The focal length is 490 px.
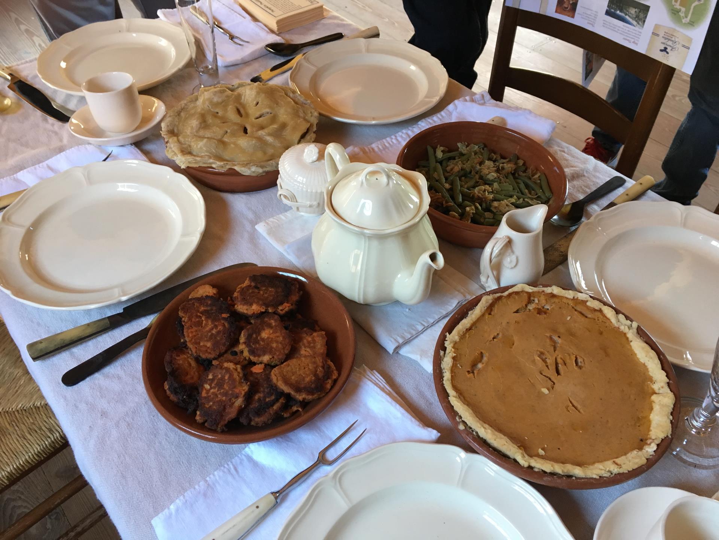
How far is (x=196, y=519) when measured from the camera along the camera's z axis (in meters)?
0.55

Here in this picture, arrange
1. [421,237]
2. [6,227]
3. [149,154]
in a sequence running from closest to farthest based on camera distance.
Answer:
[421,237] → [6,227] → [149,154]

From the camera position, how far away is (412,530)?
54 cm

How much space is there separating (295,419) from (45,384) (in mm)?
369

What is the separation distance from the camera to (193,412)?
0.61m

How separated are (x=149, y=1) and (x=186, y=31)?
44.0 inches

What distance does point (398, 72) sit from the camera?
125 centimetres

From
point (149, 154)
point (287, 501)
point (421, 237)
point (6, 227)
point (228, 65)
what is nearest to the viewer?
point (287, 501)

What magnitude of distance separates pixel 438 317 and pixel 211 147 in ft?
1.73

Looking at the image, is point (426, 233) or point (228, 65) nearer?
point (426, 233)

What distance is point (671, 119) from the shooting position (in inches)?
101

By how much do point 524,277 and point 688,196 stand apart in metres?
1.45

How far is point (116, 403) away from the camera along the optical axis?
2.15 feet

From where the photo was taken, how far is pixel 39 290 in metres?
0.75

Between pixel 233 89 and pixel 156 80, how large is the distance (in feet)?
0.77

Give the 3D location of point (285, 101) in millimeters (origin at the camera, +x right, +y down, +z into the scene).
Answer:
(-152, -346, 1018)

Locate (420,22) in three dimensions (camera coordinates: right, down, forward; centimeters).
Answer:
(22, -89, 178)

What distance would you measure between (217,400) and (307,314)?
193mm

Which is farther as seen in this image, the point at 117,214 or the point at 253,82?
the point at 253,82

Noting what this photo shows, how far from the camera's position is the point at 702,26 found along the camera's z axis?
1100mm

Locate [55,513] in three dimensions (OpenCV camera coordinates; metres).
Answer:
(-0.80, 0.64, 1.30)

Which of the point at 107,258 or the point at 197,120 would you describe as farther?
the point at 197,120

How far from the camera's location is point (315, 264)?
0.77 meters
